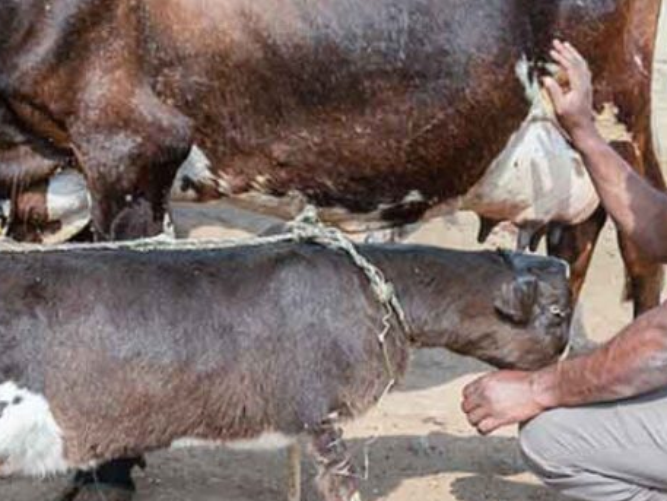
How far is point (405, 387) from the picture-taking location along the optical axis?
6408 millimetres

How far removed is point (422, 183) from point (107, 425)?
83.3 inches

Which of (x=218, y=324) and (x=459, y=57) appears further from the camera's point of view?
(x=459, y=57)

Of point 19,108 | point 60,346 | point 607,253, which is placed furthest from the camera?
point 607,253

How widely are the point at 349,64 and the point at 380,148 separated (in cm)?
35

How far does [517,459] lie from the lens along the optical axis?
5.46 m

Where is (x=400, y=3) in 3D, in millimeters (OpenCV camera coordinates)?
(247, -918, 5375)

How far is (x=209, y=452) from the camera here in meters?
5.39

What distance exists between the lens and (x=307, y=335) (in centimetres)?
413

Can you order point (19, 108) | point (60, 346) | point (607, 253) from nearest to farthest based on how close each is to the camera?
point (60, 346) < point (19, 108) < point (607, 253)

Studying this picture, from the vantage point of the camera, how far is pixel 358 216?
5.65 meters

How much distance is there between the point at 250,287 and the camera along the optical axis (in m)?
4.14

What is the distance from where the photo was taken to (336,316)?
13.7 feet

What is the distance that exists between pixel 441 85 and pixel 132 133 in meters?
1.26

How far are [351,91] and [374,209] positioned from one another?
535 mm

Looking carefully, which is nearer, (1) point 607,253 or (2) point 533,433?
(2) point 533,433

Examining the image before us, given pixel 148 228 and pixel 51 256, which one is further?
pixel 148 228

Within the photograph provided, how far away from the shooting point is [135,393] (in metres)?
3.93

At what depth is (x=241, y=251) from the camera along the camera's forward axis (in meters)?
4.24

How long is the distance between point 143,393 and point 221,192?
152cm

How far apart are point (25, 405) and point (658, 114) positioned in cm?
930

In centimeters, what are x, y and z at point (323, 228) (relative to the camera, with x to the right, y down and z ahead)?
(-3, -7, 442)

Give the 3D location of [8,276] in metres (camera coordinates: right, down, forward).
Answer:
(-0.91, 0.07, 3.93)
